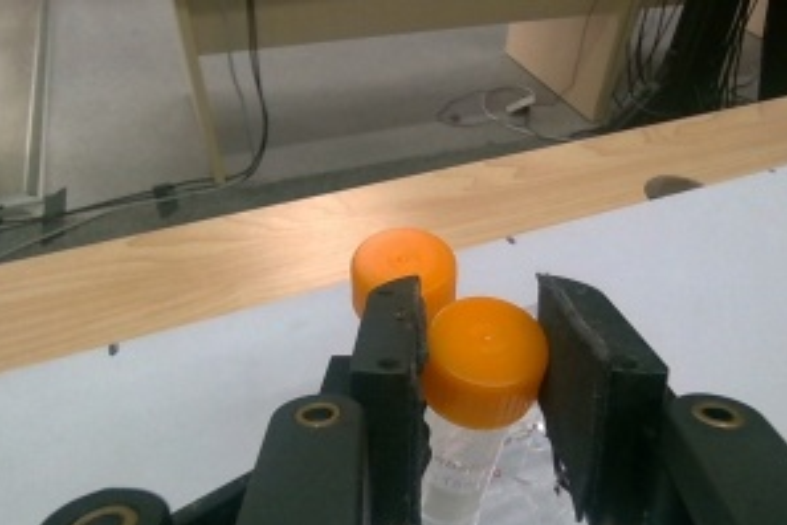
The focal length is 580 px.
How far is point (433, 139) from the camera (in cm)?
168.6
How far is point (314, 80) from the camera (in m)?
1.925
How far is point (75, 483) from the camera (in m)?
0.205
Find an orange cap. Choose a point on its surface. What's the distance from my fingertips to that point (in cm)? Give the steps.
Where the fingertips would meet: pixel (469, 356), depth ≈ 11.4 cm
Orange cap: pixel (486, 364), depth ≈ 8.4 cm
Forward = object depth - fingertip depth = 8.4 - 11.4 = -3.0 cm
Right of the fingertips ≈ 0.0 cm
Down from the fingertips ≈ -0.1 cm
Straight-line distance = sqrt(forward^2 + right^2 + down^2) = sqrt((-3.0)^2 + 0.0^2 + (-0.1)^2) = 3.0 cm
